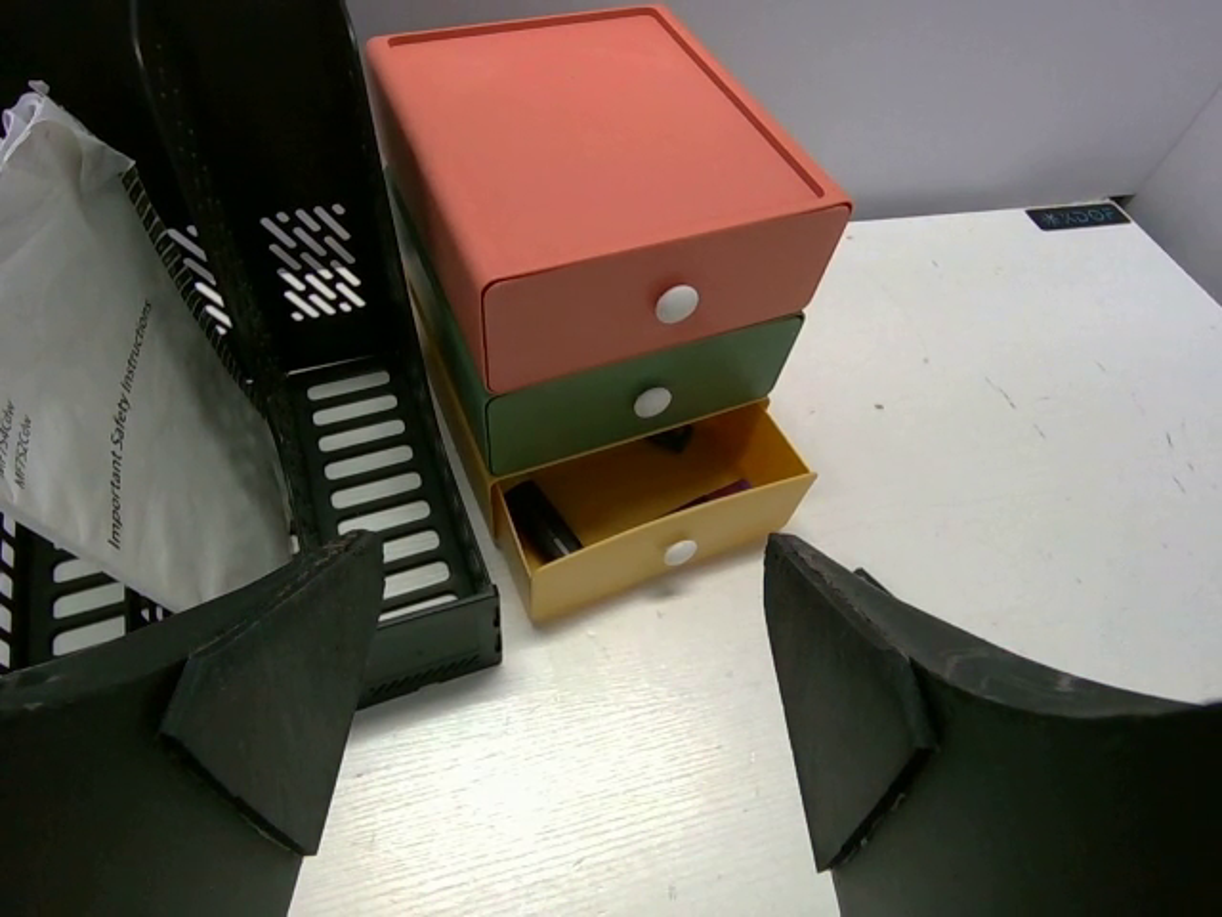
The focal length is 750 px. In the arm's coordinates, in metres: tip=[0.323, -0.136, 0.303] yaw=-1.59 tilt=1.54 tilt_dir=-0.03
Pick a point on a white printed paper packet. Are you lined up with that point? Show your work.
White printed paper packet: pixel (138, 457)
Where the gripper would land if lowered straight down: (524, 844)
Offset right in the image ≈ -0.178 m
Offset up in the image ≈ 0.119 m
Image right, in the arm's axes = (cos(yaw), sin(yaw)) = (cos(-1.59), sin(-1.59)) = (-0.019, -1.000)
Image up, in the arm's axes = (-sin(yaw), cos(yaw)) = (1.000, -0.019)
Move = offset right × image right + offset up × image up = -0.178 × (-0.019, -1.000) + 0.119 × (1.000, -0.019) = (0.122, 0.176) m
Goal = tip + move = (0.323, -0.136) + (0.122, 0.176) = (0.445, 0.040) m
Distance to move = √(0.122² + 0.176²) = 0.214 m
Lined up (within 0.02 m)? 0.214 ≥ 0.02, so no
